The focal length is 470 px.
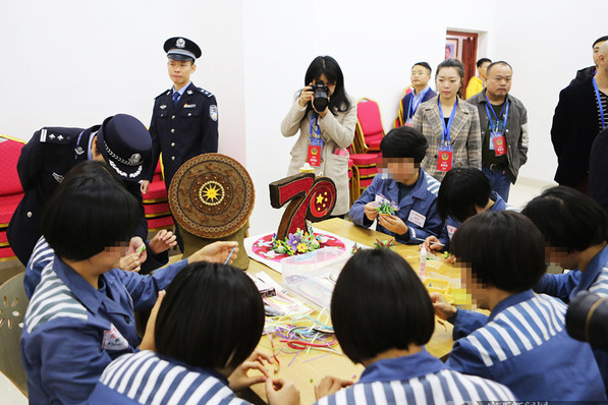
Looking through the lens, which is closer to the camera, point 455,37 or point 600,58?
point 600,58

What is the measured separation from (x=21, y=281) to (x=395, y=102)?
4971 millimetres

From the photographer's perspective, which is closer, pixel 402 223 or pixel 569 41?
pixel 402 223

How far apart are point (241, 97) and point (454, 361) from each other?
3.35 meters

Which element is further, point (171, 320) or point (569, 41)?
point (569, 41)

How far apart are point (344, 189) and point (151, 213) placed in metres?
1.72

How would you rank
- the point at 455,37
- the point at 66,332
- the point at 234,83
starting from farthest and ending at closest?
1. the point at 455,37
2. the point at 234,83
3. the point at 66,332

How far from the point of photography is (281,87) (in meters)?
4.24

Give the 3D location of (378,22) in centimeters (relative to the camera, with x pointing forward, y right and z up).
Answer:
(540, 86, 208)

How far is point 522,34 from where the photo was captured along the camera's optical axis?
21.5 feet

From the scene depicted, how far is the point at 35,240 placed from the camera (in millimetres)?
2019

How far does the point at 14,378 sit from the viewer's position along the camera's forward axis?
1.42m

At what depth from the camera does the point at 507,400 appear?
0.89 m

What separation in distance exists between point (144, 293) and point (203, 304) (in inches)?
29.7

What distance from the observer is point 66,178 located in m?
1.31

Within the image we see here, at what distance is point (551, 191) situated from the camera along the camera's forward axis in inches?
54.6

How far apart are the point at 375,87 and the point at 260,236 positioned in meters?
3.64

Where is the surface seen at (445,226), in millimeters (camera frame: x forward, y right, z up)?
(2261, 689, -117)

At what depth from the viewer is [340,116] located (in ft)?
10.5

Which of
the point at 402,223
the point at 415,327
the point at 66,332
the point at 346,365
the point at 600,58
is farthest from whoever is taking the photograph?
the point at 600,58

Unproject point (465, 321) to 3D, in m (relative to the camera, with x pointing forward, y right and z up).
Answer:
(1.40, 0.49, -0.36)

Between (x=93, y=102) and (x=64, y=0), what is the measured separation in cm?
86

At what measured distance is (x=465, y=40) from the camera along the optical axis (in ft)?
23.0
